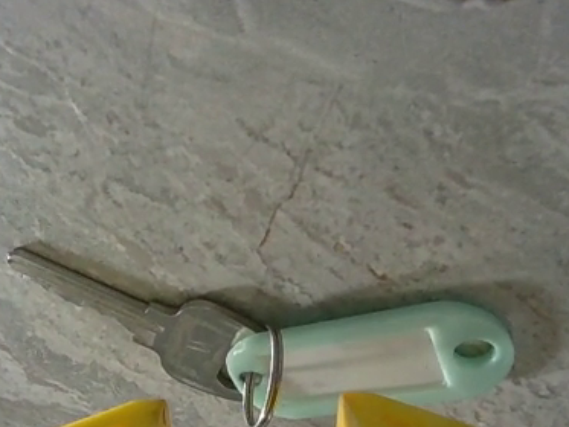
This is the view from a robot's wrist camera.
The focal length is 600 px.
Query: Rotate the picture 90 degrees clockwise. Does the mint-green key-like tag near (x=430, y=351) end up below or above the flat-lying silver key near (x=189, y=336)?
Result: below
Query: Of the two ends of the x-interval covering the flat-lying silver key near (x=189, y=336) and the mint-green key-like tag near (x=430, y=351), which, right or left, is set by the mint-green key-like tag near (x=430, y=351)?
Result: right
